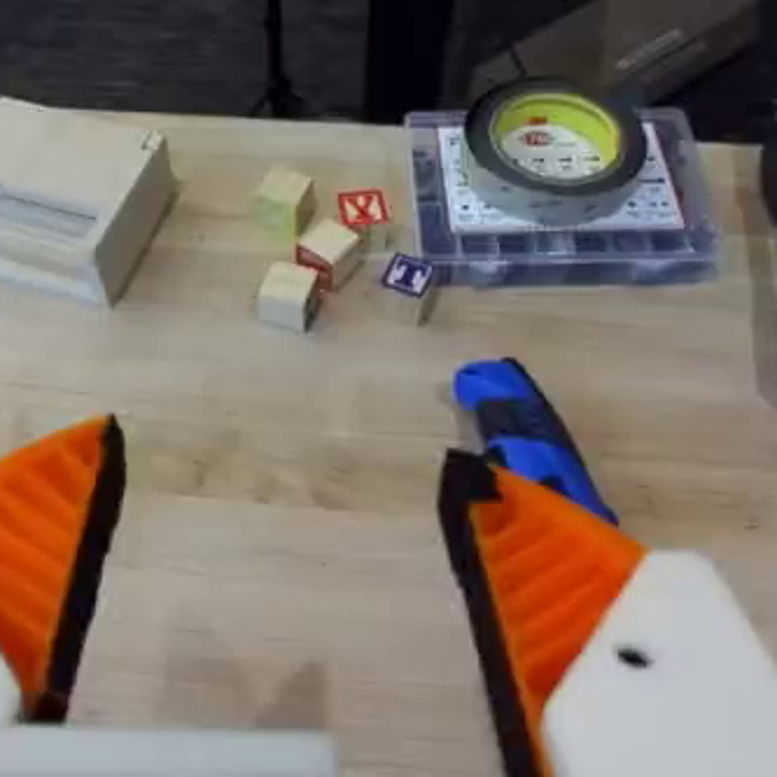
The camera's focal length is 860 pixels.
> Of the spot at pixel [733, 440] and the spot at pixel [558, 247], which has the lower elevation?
the spot at pixel [733, 440]
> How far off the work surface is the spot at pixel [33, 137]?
roughly 5.3cm
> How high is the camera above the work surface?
roughly 44.7cm
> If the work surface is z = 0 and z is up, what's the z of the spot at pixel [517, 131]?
roughly 3.8cm
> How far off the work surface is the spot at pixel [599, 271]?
roughly 1.6cm
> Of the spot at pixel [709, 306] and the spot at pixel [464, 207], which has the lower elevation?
the spot at pixel [709, 306]
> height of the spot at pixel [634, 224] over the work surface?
roughly 3.5cm
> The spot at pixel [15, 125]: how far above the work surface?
roughly 5.2cm
